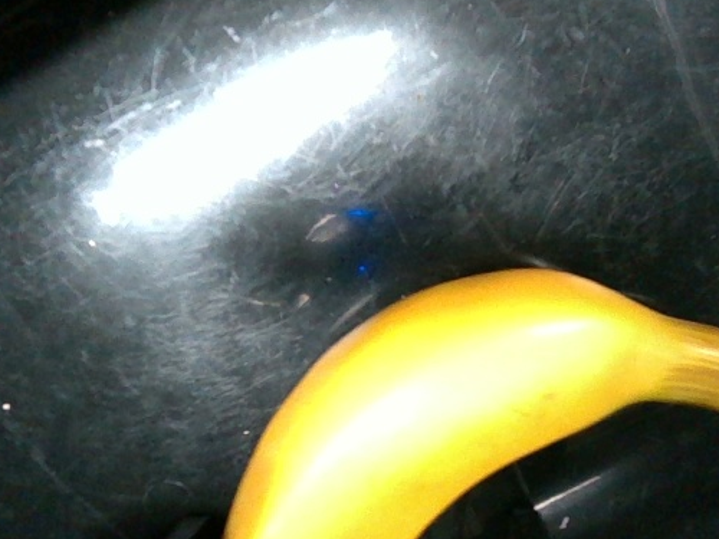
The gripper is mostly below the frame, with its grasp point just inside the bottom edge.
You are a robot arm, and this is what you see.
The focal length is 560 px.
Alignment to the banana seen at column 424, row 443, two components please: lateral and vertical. 1.5 cm right and 4.4 cm up
